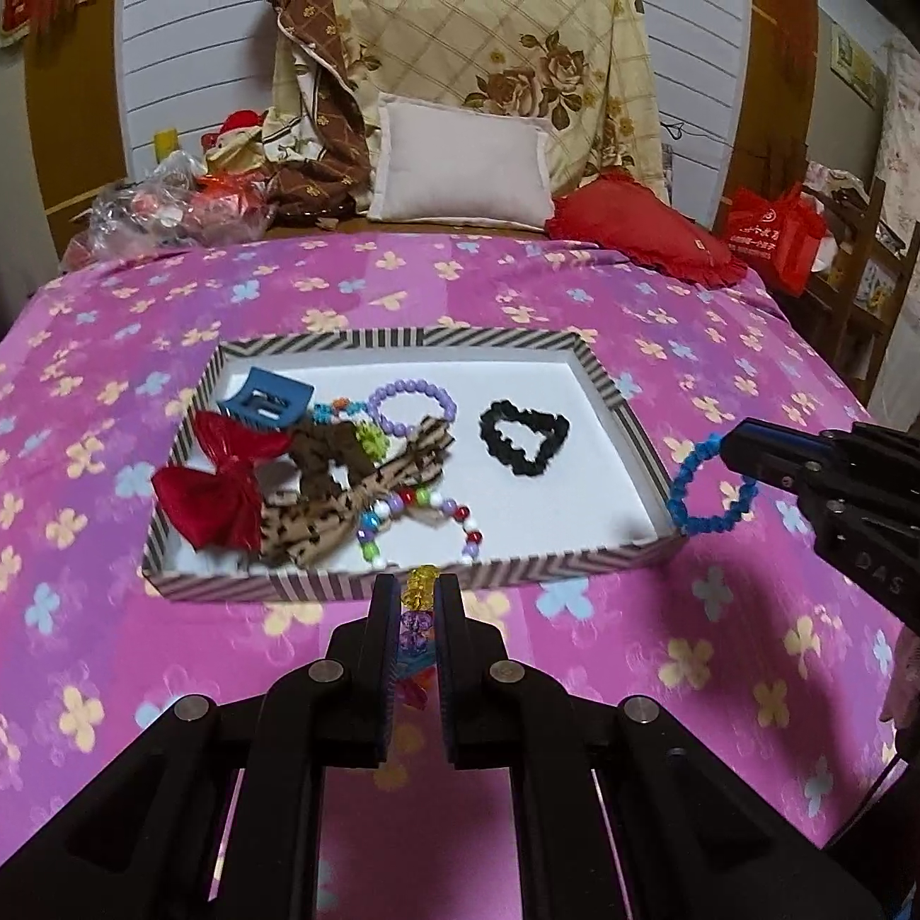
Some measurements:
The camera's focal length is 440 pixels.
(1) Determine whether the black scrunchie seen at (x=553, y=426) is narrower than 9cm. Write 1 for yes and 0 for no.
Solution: 1
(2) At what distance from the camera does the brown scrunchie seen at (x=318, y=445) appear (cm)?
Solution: 27.8cm.
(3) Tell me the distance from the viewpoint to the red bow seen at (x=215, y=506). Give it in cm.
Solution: 21.0cm.
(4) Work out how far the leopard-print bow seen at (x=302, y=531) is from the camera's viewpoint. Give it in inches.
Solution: 9.0in.
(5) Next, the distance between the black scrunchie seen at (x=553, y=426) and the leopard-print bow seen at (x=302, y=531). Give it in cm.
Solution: 19.8cm.
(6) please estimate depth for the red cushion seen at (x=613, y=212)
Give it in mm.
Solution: 694mm.
